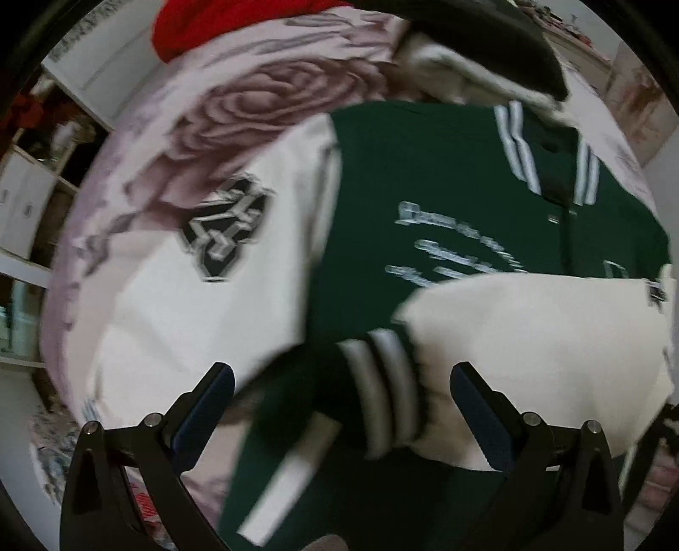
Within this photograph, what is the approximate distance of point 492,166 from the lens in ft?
0.716

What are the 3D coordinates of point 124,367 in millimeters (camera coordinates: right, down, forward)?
(-273, 102, 233)

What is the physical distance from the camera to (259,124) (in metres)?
0.289

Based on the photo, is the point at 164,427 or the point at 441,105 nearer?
the point at 164,427

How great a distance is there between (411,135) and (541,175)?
0.516ft

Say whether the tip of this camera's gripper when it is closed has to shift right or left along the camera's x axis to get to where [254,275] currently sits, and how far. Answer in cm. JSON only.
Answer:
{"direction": "left", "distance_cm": 7.4}

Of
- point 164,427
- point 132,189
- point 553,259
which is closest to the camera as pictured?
point 164,427

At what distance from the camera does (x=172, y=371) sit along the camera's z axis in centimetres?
22.0

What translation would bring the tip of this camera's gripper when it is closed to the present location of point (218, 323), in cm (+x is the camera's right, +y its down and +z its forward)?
(-11.1, -0.2, 8.6)

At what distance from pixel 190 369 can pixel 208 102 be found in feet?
1.417

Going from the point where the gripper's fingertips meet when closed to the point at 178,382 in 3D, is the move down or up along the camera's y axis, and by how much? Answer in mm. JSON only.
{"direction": "down", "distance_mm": 62}

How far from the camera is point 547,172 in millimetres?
209

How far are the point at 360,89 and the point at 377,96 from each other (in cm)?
3.0

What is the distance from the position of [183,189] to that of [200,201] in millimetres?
45

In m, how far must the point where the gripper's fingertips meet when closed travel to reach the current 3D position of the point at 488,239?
0.167

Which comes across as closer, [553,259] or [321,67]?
[553,259]

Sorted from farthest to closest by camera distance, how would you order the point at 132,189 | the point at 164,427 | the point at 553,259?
the point at 132,189 > the point at 553,259 > the point at 164,427

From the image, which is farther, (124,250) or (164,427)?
(124,250)

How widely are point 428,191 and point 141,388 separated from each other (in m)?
0.377

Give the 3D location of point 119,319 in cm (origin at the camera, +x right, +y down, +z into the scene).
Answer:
(-29.0, 4.3, 24.7)

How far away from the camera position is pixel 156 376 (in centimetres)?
22.3

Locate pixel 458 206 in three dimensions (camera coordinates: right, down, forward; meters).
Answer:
(0.106, -0.073, 0.212)

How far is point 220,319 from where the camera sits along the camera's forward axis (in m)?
0.217

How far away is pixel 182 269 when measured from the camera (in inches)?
9.42

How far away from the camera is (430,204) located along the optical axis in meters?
0.214

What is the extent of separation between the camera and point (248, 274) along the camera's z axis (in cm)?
21.5

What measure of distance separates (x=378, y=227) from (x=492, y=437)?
17.8cm
